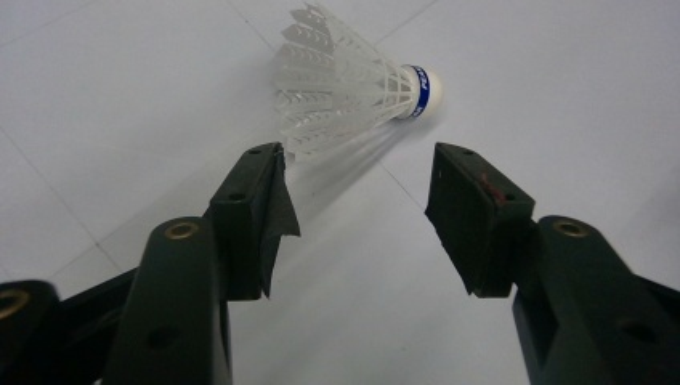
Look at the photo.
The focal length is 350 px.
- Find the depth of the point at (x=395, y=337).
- about 15.7 cm
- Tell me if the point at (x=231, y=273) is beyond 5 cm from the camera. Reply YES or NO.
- YES
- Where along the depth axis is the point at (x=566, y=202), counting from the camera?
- about 19.2 cm
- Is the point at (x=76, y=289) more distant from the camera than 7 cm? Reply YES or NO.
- YES
